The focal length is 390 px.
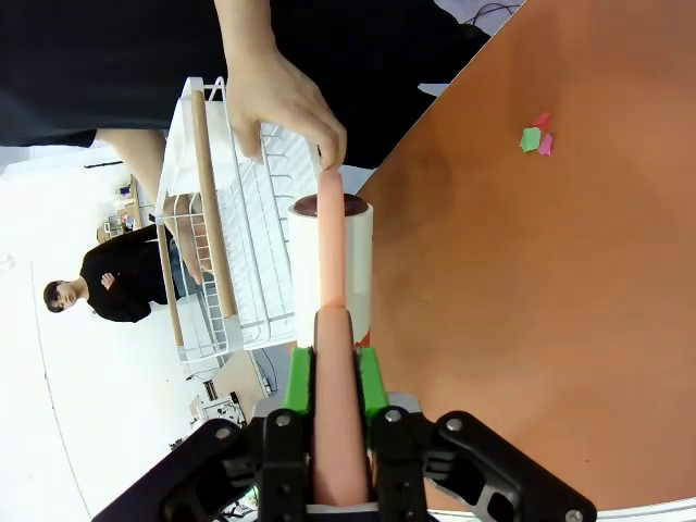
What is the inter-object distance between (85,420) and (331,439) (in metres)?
4.402

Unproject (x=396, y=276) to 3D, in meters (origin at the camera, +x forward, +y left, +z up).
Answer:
(0.644, -0.077, -0.013)

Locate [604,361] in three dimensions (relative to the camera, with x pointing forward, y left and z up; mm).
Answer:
(365, -283, -103)

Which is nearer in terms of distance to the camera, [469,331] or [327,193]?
[327,193]

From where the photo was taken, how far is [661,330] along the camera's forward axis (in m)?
0.304

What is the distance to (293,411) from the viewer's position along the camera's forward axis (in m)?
0.112

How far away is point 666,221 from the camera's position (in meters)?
0.288

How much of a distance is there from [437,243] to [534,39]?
1.014ft

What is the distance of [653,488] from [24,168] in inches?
193.82

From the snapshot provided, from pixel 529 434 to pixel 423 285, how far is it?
10.71 inches

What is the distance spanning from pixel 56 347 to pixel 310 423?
14.905ft

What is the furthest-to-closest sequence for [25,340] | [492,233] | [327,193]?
[25,340] → [492,233] → [327,193]

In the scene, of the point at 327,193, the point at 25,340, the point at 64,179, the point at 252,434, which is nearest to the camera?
the point at 252,434

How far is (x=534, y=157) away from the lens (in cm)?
40.3

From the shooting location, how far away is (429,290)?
0.587m

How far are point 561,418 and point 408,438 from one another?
42.4 centimetres

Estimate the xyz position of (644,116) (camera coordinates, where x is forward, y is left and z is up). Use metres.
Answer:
(0.283, -0.285, 0.147)

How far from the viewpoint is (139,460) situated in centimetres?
336.3

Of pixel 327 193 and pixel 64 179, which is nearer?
pixel 327 193

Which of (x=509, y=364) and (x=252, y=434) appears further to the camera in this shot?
(x=509, y=364)

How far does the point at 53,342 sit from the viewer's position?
10.932 feet

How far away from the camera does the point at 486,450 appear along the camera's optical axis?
9.4cm

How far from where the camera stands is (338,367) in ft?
0.450
